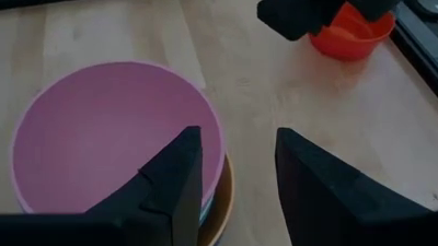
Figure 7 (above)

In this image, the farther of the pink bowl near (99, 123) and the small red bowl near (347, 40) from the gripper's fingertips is the small red bowl.
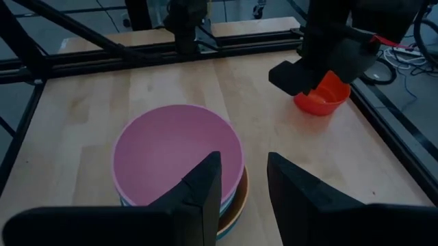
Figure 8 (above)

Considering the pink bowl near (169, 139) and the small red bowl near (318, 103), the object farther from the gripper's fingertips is the small red bowl.
